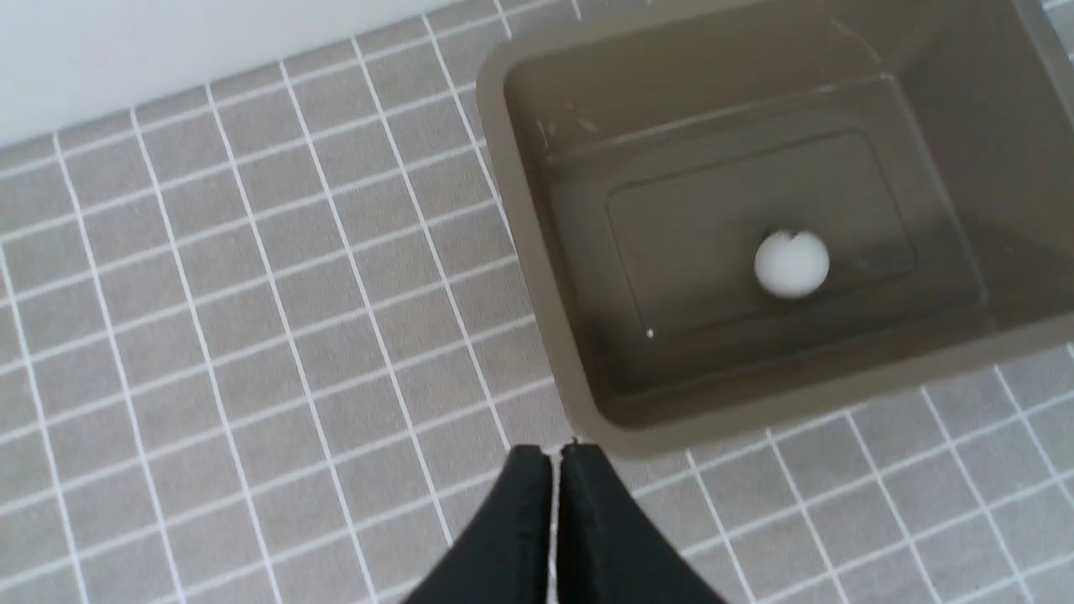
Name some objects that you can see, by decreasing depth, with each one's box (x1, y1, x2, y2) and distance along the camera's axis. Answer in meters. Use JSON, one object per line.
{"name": "brown plastic bin", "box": [477, 0, 1074, 455], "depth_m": 0.470}
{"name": "white round object", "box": [754, 231, 830, 299], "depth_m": 0.415}

